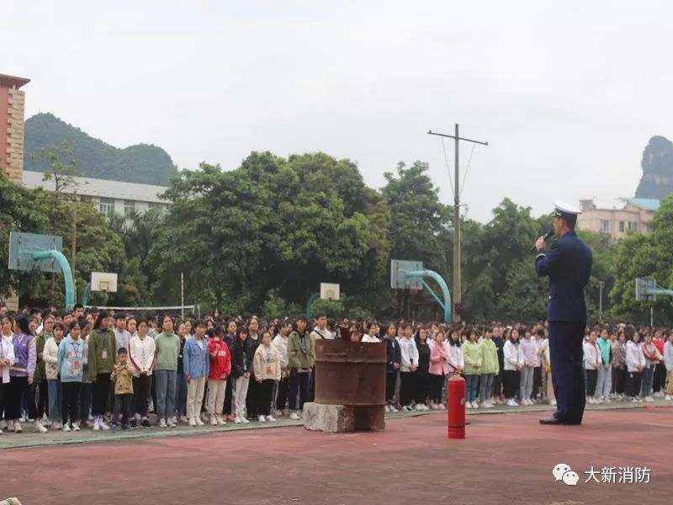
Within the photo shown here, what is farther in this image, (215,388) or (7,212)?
(7,212)

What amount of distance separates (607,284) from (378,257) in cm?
3101

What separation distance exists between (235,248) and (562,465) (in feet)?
111

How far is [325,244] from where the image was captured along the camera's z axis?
4491cm

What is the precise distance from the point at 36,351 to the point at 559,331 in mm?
7791

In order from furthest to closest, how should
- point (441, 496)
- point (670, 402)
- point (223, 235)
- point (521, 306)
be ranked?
point (521, 306)
point (223, 235)
point (670, 402)
point (441, 496)

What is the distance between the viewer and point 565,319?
1212cm

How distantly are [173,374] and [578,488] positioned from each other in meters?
8.29

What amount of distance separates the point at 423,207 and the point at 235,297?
1362 cm

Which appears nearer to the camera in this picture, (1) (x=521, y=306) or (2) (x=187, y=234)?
(2) (x=187, y=234)

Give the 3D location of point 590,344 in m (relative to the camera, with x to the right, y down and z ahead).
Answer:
(5.84, 2.12, 21.17)

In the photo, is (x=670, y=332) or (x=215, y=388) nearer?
(x=215, y=388)

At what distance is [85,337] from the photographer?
47.1 feet

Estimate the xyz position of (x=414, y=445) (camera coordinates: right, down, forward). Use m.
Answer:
(0.93, 2.30, 10.96)

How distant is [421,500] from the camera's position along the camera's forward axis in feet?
24.5

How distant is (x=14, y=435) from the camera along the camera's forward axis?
13125 mm

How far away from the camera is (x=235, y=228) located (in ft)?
138

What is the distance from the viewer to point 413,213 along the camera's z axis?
5269 cm

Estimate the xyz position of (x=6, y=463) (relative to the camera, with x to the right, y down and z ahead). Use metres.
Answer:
(-3.54, 2.26, 9.85)

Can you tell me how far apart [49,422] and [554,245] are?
27.2 ft

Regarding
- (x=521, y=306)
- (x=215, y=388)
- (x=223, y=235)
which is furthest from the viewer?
(x=521, y=306)

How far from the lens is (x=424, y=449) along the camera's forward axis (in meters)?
10.4

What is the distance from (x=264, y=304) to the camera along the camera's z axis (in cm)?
4784
